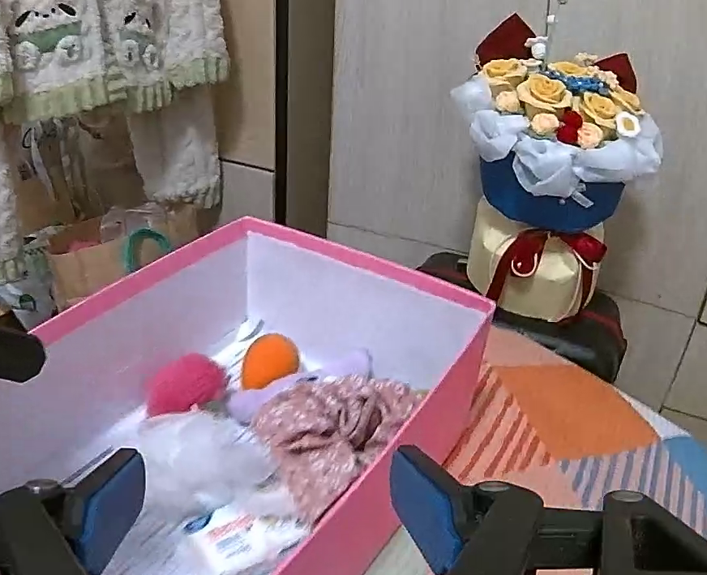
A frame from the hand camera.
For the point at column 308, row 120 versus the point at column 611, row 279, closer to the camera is the point at column 611, row 279.
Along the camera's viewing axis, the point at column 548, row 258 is 0.782 m out.
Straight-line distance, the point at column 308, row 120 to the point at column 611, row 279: 0.702 m.
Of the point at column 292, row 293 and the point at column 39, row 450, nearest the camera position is the point at column 39, row 450.
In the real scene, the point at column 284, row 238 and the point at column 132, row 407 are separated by 0.165 m, point to point.
